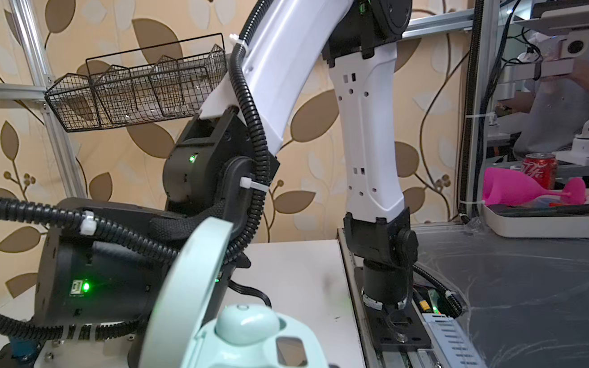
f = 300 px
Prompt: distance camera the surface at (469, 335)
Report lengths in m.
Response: About 0.406 m

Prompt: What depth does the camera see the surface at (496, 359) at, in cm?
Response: About 36.7 cm

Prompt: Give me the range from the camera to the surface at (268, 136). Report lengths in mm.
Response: About 237 mm

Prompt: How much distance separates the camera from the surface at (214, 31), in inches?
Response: About 27.8 in

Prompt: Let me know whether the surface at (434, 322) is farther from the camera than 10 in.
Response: Yes

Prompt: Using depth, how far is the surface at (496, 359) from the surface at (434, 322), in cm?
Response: About 7.7 cm

